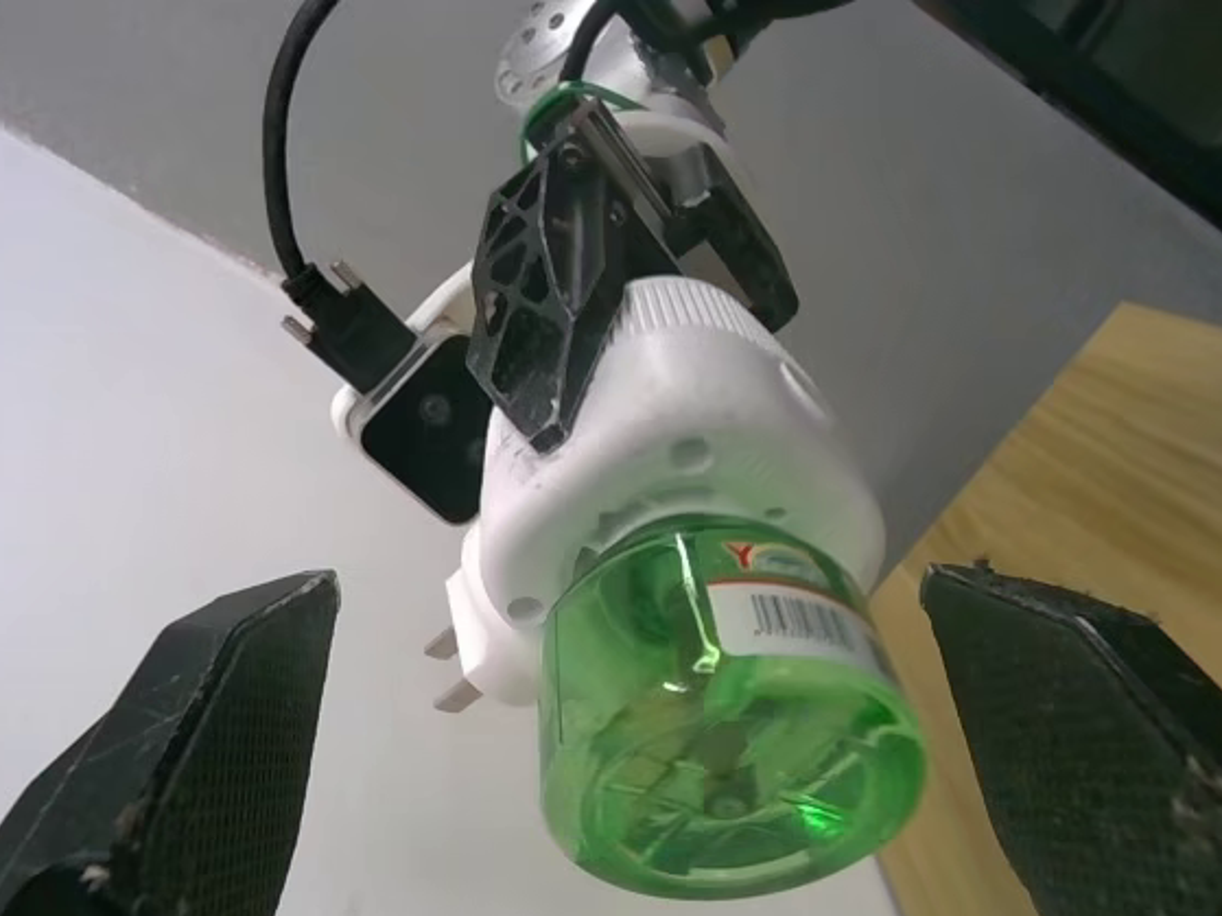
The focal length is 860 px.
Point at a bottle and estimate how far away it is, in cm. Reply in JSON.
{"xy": [737, 711], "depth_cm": 9.3}
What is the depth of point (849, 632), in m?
0.098
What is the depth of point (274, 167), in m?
0.199
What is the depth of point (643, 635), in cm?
9.9
